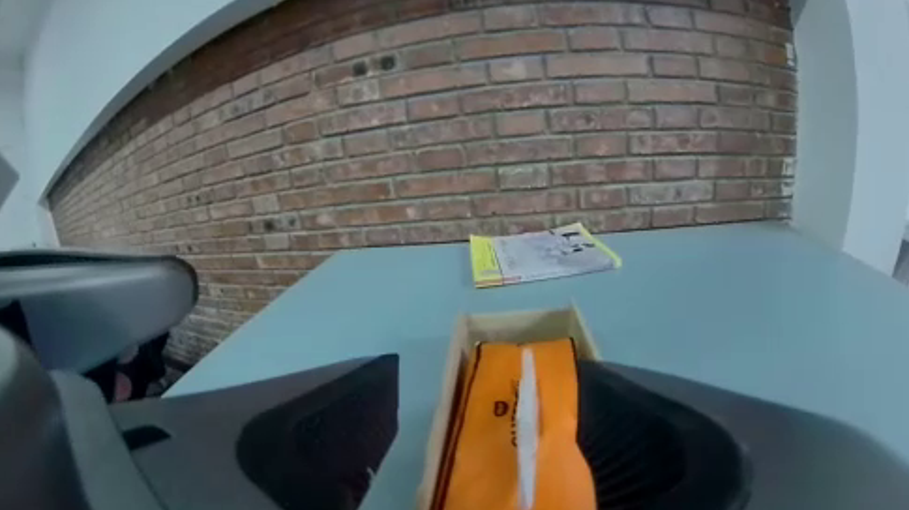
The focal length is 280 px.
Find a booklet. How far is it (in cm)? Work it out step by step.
Pixel: (568, 250)
Edges: (473, 262), (603, 245)
Apparent span = √((603 - 473)² + (262 - 245)²) = 131 px
Real span ≈ 25.6 cm
Distance = focal length × real span / apparent span = 280 × 25.6 / 131 = 54.7 cm
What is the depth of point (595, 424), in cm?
7.5
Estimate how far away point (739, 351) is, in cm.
24.7
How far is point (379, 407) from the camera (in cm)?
7.8
